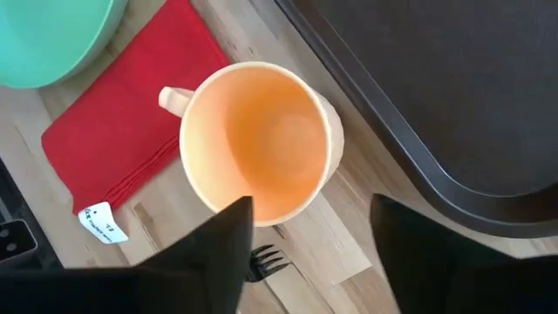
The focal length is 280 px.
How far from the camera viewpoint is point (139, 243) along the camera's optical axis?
29.7 cm

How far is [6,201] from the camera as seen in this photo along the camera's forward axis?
0.34 metres

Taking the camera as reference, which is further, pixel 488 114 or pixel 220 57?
pixel 220 57

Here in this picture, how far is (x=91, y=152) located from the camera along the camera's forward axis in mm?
291

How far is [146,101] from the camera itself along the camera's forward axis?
10.57 inches

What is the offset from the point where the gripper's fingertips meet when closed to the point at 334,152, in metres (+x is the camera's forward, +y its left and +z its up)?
(0.047, -0.017, 0.021)

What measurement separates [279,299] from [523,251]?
18.8 cm

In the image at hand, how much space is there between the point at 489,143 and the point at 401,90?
0.07 m

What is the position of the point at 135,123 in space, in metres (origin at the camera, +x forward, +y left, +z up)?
(0.274, 0.145, 0.033)

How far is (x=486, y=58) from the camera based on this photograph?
186mm

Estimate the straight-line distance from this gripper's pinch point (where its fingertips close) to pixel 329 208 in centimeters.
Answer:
12.6

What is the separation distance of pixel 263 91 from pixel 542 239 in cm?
21.1

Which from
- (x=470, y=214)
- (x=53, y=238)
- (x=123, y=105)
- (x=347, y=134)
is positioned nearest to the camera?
(x=470, y=214)

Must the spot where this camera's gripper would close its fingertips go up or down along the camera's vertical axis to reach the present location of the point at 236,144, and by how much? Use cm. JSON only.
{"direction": "up", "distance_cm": 2.8}

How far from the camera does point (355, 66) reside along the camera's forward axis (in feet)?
0.68

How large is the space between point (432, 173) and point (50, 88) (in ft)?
1.30

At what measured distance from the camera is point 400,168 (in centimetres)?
21.1

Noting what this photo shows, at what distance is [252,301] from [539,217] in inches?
8.91

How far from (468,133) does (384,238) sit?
0.14 m

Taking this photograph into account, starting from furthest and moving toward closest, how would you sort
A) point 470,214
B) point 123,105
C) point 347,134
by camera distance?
1. point 123,105
2. point 347,134
3. point 470,214

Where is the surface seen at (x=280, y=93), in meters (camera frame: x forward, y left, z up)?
(0.200, 0.003, 0.045)

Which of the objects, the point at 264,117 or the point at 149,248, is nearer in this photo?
the point at 264,117

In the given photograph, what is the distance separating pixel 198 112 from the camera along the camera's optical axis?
0.16 metres

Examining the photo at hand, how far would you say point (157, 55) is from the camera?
260mm

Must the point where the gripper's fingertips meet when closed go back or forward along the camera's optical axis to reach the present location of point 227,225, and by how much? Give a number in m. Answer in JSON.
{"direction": "back", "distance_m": 0.031}

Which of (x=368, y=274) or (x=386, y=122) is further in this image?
(x=368, y=274)

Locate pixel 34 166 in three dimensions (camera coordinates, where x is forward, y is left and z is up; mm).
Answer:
(334, 298, -11)
